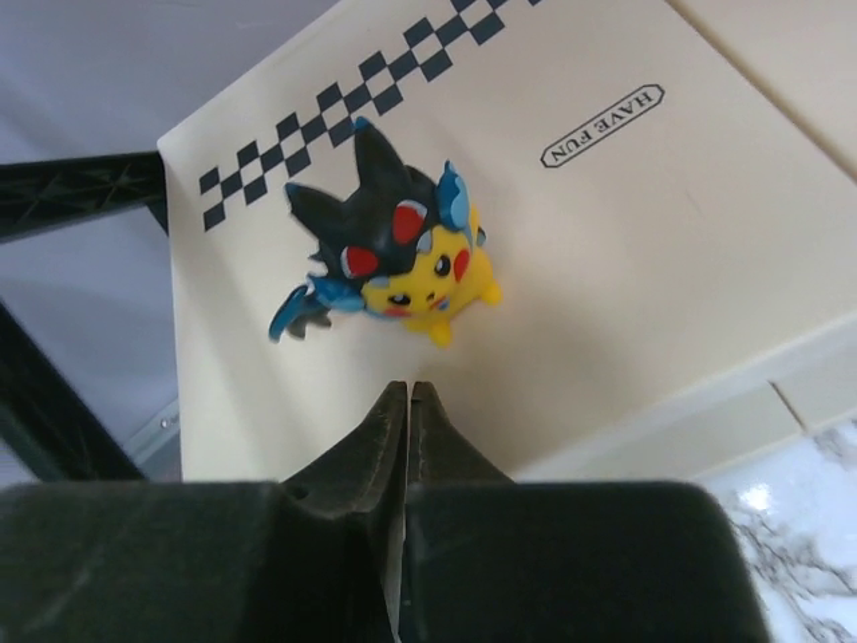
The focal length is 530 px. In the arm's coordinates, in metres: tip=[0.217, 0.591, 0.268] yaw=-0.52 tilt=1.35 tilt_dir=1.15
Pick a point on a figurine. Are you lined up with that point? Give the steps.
Figurine: pixel (403, 255)
Where the gripper would land if lowered vertically: (427, 404)
Error right in the image ≈ 0.018 m (measured parallel to the ground, though from here the point appears left of the landing spot)
Error up in the image ≈ 0.019 m
Image right, in the arm's axes = (cos(yaw), sin(yaw)) = (cos(-0.52), sin(-0.52)) = (0.868, -0.497)
Image up, in the arm's axes = (-sin(yaw), cos(yaw)) = (0.497, 0.868)
Move = error right × image right + error up × image up = 0.018 × (0.868, -0.497) + 0.019 × (0.497, 0.868) = (0.025, 0.008) m
New position = tip + move = (0.217, 0.591) + (0.025, 0.008) = (0.242, 0.599) m
Length of the move = √(0.025² + 0.008²) = 0.026 m
Lined up (within 0.02 m)? 0.026 ≥ 0.02, so no
